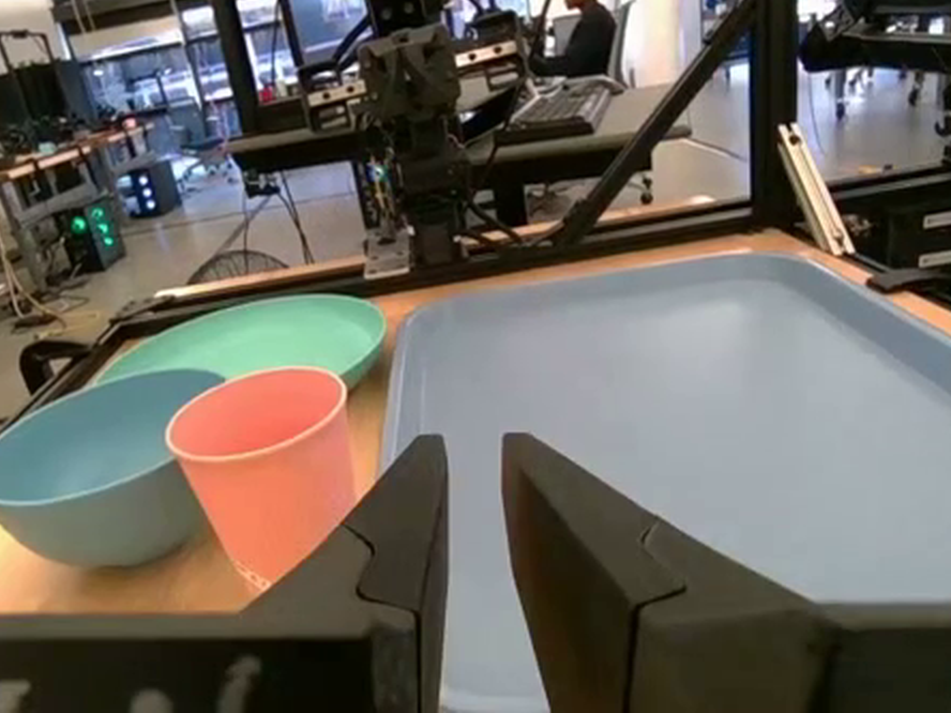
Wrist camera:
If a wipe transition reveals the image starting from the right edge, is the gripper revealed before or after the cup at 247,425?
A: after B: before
B: before
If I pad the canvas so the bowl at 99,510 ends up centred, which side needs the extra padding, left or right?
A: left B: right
A: left
